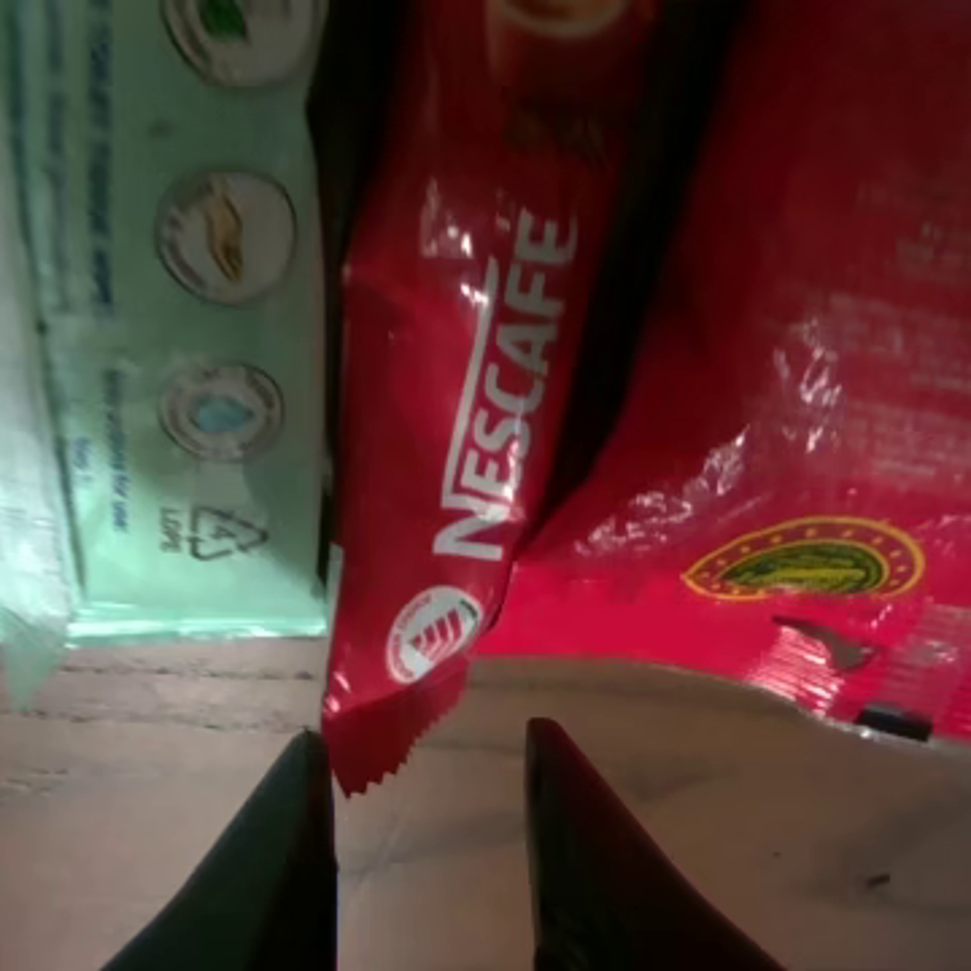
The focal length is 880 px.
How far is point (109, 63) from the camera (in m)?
0.070
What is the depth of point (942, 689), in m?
0.134
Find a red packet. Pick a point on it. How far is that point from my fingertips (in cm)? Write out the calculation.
Where the fingertips would meet: at (405, 803), depth ~ 9.5 cm
Red packet: at (489, 192), depth ~ 9.1 cm
Ahead = object depth - fingertip depth = 9.1 - 9.5 = -0.4 cm
Right of the fingertips ~ 0.9 cm
Down from the fingertips ~ -6.5 cm
Straight-line distance = sqrt(ahead**2 + right**2 + down**2) = sqrt((-0.4)**2 + 0.9**2 + (-6.5)**2) = 6.6 cm
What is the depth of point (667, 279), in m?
0.101
